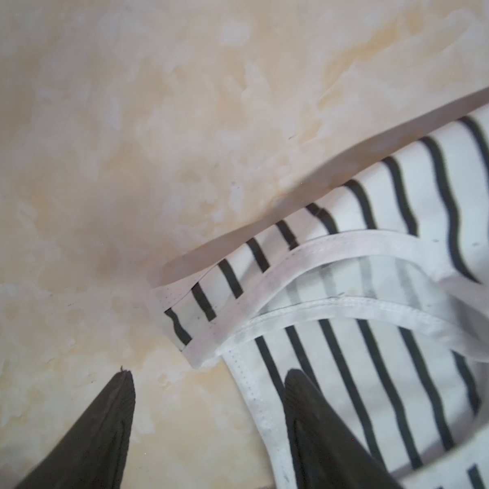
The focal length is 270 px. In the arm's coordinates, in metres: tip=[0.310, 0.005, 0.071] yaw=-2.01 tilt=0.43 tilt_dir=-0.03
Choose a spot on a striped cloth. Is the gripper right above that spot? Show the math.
Striped cloth: pixel (417, 289)
Going straight down, the gripper lands at: (219, 331)
Offset right in the picture ≈ 0.101 m
Offset up in the picture ≈ 0.021 m
Picture right, in the arm's axes = (cos(yaw), sin(yaw)) = (cos(-2.01), sin(-2.01)) = (-0.425, -0.905)
Picture up, in the arm's axes = (-sin(yaw), cos(yaw)) = (0.905, -0.425)
Move = offset right · picture right + offset up · picture up = 0.101 · (-0.425, -0.905) + 0.021 · (0.905, -0.425) = (-0.024, -0.100) m
Target = tip + move = (0.310, 0.005) + (-0.024, -0.100) = (0.286, -0.095) m
Distance to move = √((-0.024)² + (-0.100)²) = 0.103 m
Lined up (within 0.02 m)? 0.103 ≥ 0.02, so no
